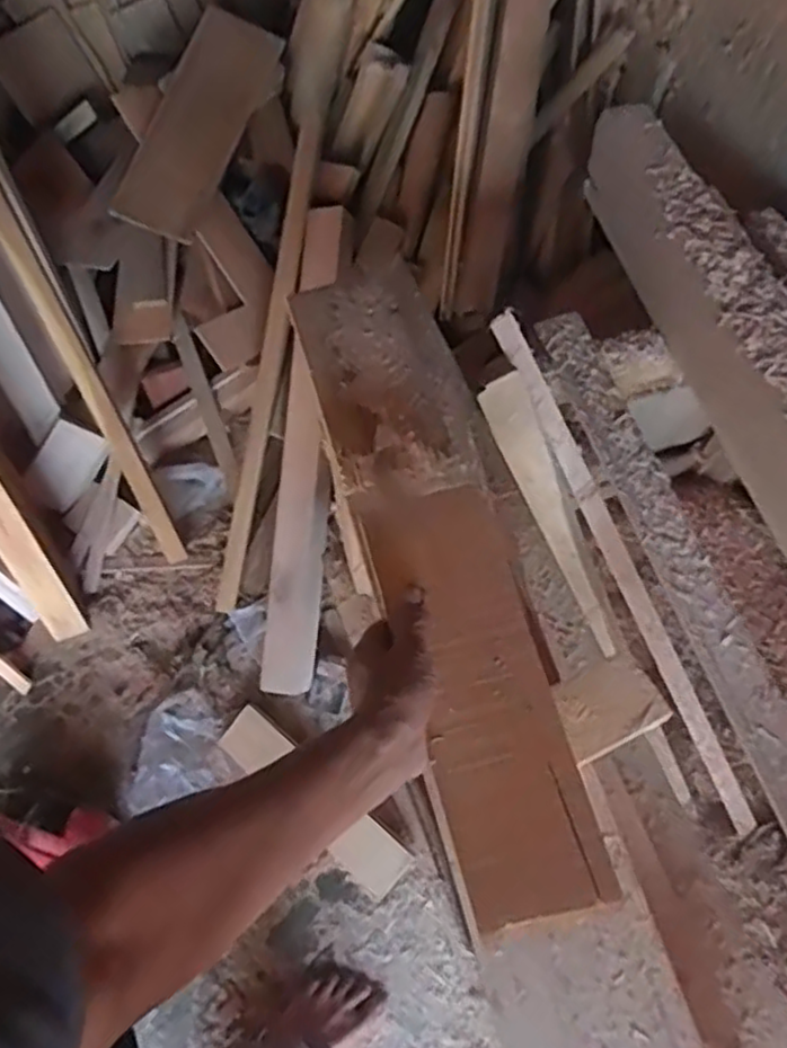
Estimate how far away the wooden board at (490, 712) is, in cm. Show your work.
Opposite edges: (400, 495), (533, 921)
True span ≈ 33.4 cm
Apparent span = √((533 − 400)² + (921 − 495)²) = 446 px
Focal length ≈ 790 px
Depth = focal length × true span / apparent span = 790 × 33.4 / 446 = 59.2 cm
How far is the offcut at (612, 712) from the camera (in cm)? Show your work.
Opposite edges: (566, 739), (658, 690)
True span ≈ 8.6 cm
Apparent span = √((658 − 566)² + (739 − 690)²) = 104 px
Depth = focal length × true span / apparent span = 790 × 8.6 / 104 = 65.3 cm
